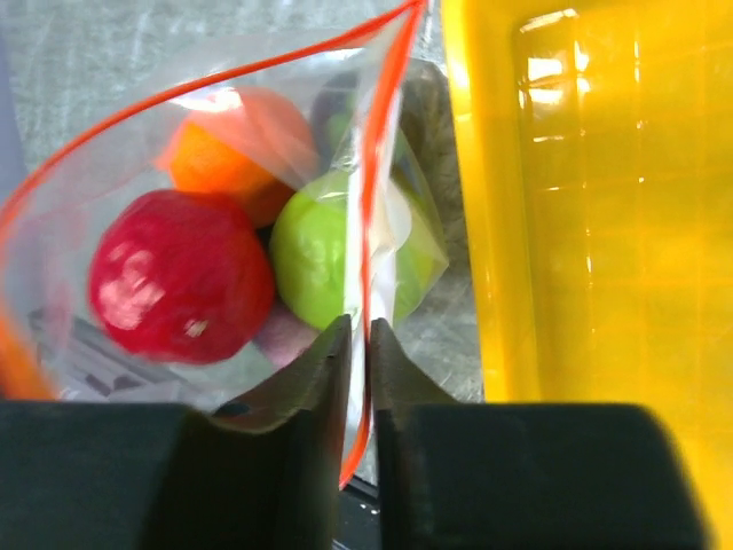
Operator: right shift needed to reach the red fruit near 173,276? Write 1 for yes and 0 for no.
Robot: 0
Operator: Tell me the gap between the fingertips and the orange-red zipper near 372,185. (in cm) Round it. Tell me briefly.
Robot: Around 5 centimetres, I'd say.
Operator: Tell me the along-axis distance from the gripper's tips to the red fruit near 173,276. (in cm) Round it. Tell me briefly.
Robot: Approx. 3 centimetres.
